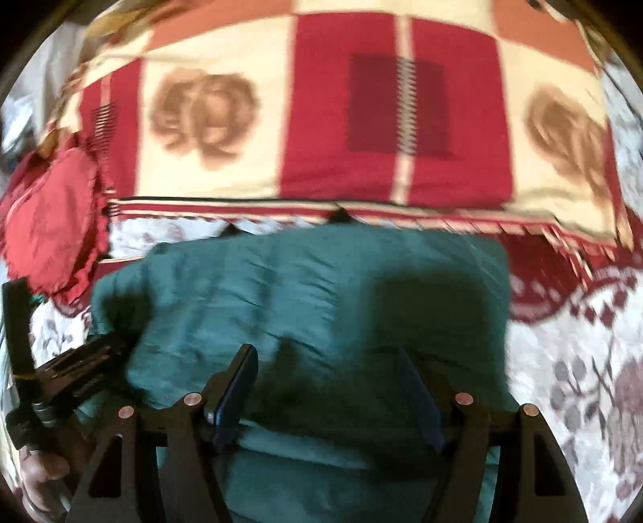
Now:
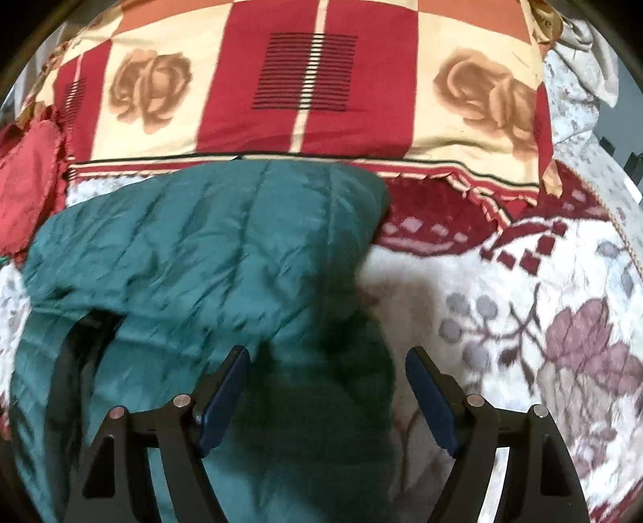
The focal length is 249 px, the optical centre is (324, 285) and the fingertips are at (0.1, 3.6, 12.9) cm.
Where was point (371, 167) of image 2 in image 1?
[474, 222]
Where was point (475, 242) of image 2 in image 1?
[566, 299]
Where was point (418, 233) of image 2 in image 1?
[522, 295]
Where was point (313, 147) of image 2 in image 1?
[416, 198]
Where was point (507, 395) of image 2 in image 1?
[588, 443]
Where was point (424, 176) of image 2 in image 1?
[523, 231]
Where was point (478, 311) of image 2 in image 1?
[573, 374]
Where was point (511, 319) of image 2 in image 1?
[593, 374]
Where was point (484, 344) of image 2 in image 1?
[577, 404]
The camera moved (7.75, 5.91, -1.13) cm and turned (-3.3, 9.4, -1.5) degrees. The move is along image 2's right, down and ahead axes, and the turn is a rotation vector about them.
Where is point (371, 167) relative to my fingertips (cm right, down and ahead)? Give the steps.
In image 1: (474, 222)
Lens distortion: too large to triangulate
Depth by eye ~ 28.1 cm
Right of the camera ~ 5.9 cm
Down from the camera ~ -14.7 cm
From the fingertips = (right, down, depth) - fingertips = (5.9, -14.7, 28.1) - (0.1, 3.6, 12.9) = (5.8, -18.3, 15.2) cm
Between the fingers? no
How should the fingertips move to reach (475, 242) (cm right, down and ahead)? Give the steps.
In image 1: (566, 299)
Lens distortion: too large to triangulate
Depth by eye ~ 24.0 cm
Right of the camera ~ 17.1 cm
Down from the camera ~ -4.8 cm
From the fingertips = (right, down, depth) - fingertips = (17.1, -4.8, 24.0) - (0.1, 3.6, 12.9) = (17.0, -8.4, 11.1) cm
Between the fingers? no
